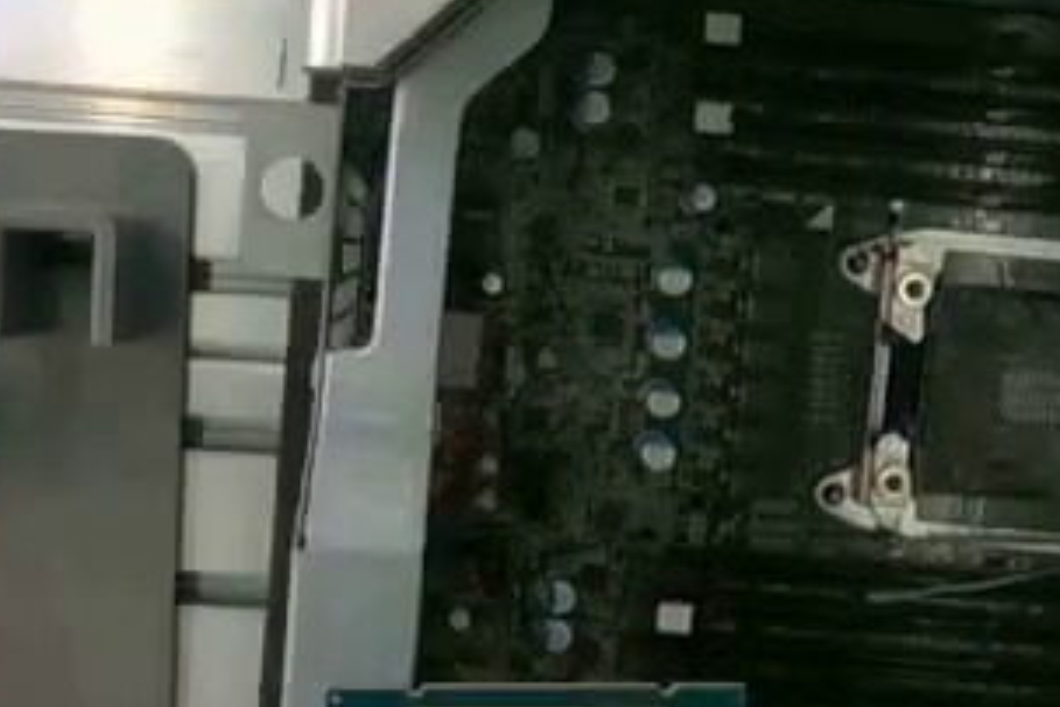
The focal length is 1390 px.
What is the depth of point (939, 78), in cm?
33.3
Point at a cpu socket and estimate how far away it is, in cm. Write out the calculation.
Location: (1058, 376)
Endpoints: (1021, 543), (1048, 240)
Apparent size = sqrt((1048 - 1021)**2 + (543 - 240)**2) = 304 px
Actual size ~ 7.4 cm
Depth = focal length * actual size / apparent size = 1390 * 7.4 / 304 = 33.8 cm
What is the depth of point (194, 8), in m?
0.344
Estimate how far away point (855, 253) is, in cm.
33.5
